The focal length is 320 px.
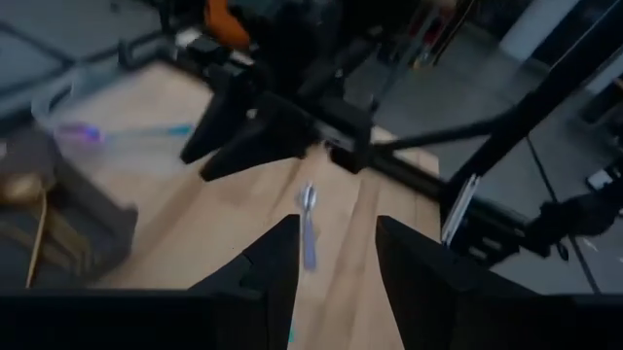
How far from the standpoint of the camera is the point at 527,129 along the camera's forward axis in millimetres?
565

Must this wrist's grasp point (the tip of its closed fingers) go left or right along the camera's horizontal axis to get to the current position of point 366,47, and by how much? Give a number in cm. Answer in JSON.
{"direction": "right", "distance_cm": 3.7}

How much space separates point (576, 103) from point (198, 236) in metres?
6.616

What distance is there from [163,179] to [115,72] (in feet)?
0.906

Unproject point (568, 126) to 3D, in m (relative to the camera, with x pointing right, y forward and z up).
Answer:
(3.912, 4.776, 0.786)

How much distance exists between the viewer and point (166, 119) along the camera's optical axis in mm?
596

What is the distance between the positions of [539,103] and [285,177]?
46.5 centimetres

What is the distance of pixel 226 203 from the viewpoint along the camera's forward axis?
1.696ft

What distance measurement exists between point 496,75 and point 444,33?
1.670 m

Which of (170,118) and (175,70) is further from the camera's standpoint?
(175,70)

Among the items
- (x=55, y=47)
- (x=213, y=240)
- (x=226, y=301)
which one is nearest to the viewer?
(x=226, y=301)

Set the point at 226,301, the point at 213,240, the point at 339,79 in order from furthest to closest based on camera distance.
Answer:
the point at 213,240 → the point at 339,79 → the point at 226,301

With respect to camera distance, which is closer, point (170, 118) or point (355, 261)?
point (355, 261)

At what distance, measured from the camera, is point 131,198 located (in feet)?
1.508

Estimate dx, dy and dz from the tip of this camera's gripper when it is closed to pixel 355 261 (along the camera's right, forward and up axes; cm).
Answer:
(6.1, 42.7, -12.2)

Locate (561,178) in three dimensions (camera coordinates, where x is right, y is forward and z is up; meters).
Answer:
(2.667, 3.359, -0.003)

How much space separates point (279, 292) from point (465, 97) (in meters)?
4.393

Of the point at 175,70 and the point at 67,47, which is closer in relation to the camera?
the point at 175,70

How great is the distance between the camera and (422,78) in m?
3.784

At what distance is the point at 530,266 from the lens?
219.6 centimetres

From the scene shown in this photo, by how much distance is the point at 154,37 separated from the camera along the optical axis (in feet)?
7.836

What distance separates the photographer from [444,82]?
4.005 meters

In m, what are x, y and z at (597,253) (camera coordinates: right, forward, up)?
(2.425, 2.666, -0.644)

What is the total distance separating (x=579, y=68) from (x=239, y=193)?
1.883 ft

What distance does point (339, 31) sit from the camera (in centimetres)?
25.9

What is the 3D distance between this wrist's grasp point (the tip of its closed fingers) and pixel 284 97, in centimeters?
16.0

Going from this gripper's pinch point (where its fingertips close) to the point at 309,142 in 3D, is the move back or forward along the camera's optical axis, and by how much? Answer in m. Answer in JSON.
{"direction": "forward", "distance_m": 0.130}
